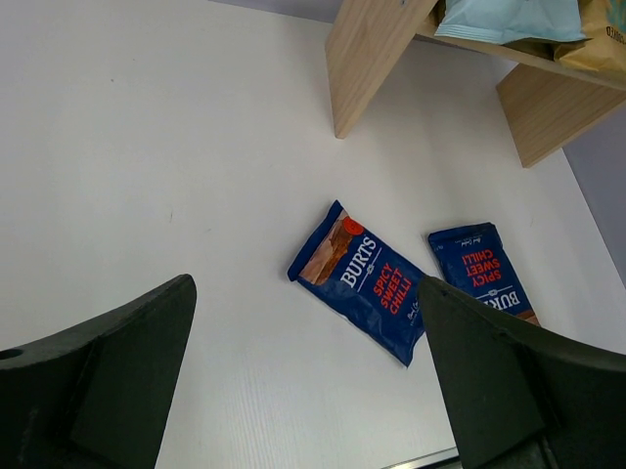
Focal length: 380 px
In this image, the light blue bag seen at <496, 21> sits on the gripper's right.
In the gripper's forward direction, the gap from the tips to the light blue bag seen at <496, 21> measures 353 millimetres.
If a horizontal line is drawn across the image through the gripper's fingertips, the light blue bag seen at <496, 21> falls above it.
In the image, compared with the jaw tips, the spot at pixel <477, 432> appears lower.
